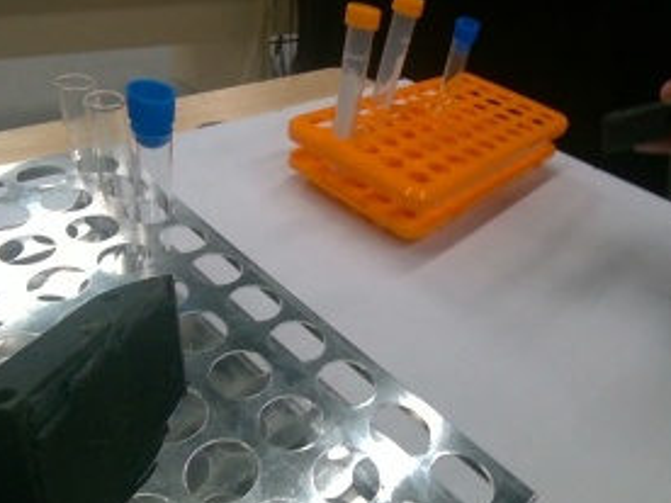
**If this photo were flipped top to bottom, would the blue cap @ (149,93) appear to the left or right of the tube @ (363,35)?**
left

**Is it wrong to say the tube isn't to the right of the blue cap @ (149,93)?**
yes

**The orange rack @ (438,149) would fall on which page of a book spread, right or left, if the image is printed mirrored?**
left

